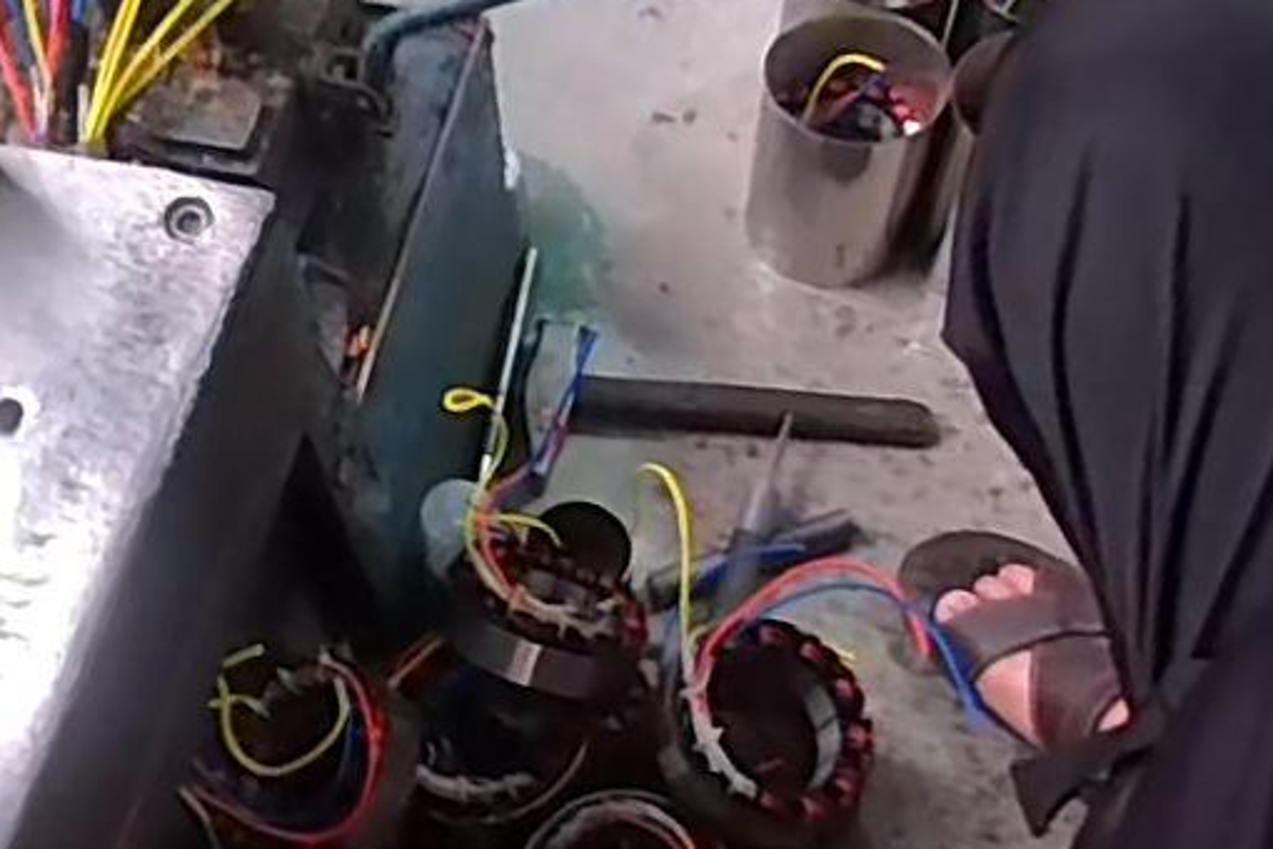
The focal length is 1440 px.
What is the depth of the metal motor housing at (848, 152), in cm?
102.6
